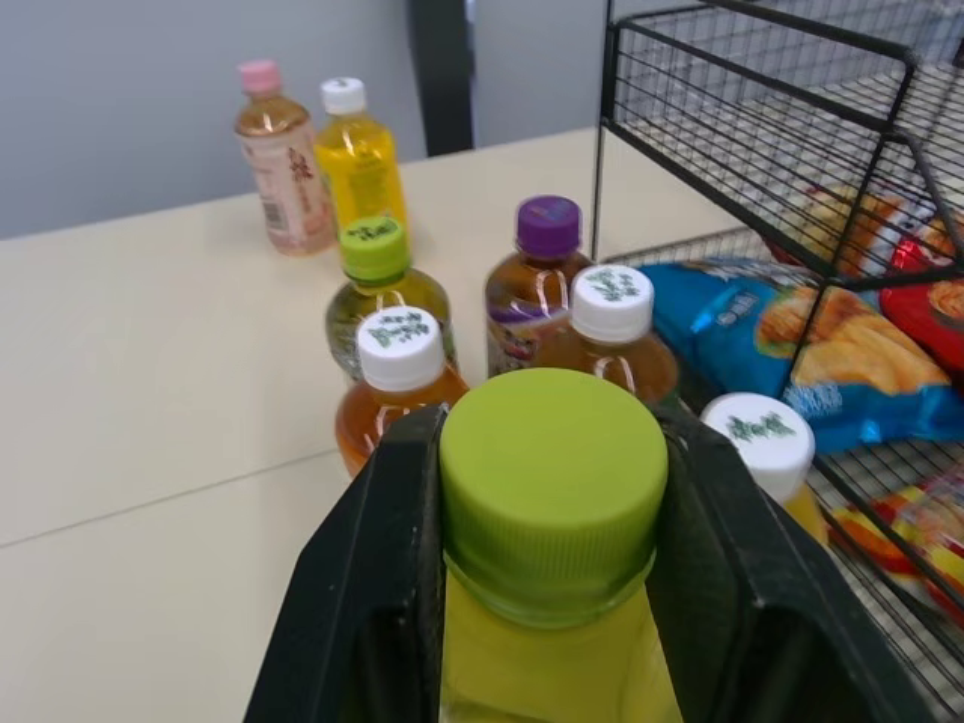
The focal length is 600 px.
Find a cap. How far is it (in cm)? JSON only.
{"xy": [550, 452], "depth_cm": 7.9}
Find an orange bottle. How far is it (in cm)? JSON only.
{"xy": [407, 375], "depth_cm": 20.8}
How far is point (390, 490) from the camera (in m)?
0.07
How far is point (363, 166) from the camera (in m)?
0.43
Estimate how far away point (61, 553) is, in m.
0.32
